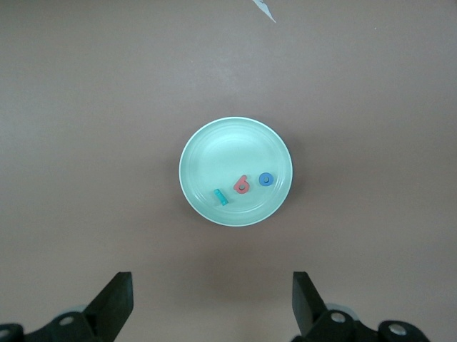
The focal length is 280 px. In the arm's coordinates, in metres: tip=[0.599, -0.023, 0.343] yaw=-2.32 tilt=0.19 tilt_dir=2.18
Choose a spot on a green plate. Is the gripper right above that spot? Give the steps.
Green plate: at (230, 149)
Where the gripper would land: (232, 156)
Offset right in the image ≈ -0.002 m
Offset up in the image ≈ 0.014 m
Image right, in the arm's axes = (cos(yaw), sin(yaw)) = (cos(-2.32), sin(-2.32)) = (-0.681, -0.732)
Image up, in the arm's axes = (-sin(yaw), cos(yaw)) = (0.732, -0.681)
Move = offset right × image right + offset up × image up = -0.002 × (-0.681, -0.732) + 0.014 × (0.732, -0.681) = (0.012, -0.008) m
Target = tip + move = (0.599, -0.023) + (0.012, -0.008) = (0.611, -0.031) m
Distance to move = √(0.012² + (-0.008)²) = 0.014 m
Lined up (within 0.02 m)? 0.014 < 0.02, so yes
